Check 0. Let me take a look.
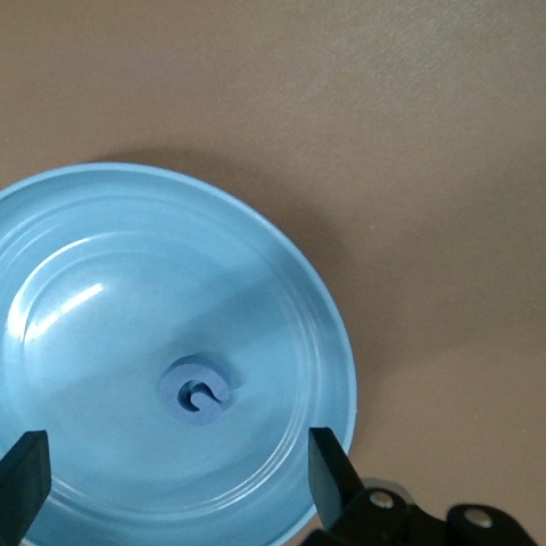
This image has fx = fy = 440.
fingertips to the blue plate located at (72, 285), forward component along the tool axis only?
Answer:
46 mm
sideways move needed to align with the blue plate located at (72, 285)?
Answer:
52 mm to the left
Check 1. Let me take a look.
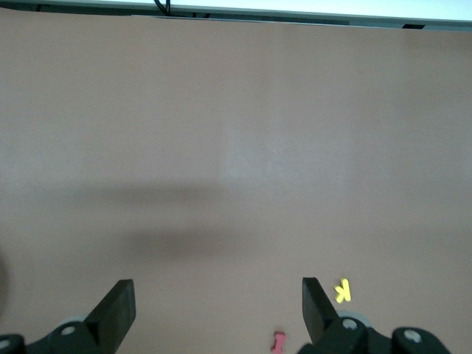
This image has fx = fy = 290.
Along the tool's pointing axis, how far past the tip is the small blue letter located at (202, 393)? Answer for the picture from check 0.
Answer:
35 mm
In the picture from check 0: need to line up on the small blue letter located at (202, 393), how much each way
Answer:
8 mm to the right; 2 mm up
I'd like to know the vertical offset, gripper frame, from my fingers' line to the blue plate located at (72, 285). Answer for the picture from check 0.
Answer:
50 mm up
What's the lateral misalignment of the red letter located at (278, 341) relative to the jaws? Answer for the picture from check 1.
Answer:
73 mm to the right
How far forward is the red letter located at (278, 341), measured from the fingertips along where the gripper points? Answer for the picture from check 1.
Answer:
232 mm
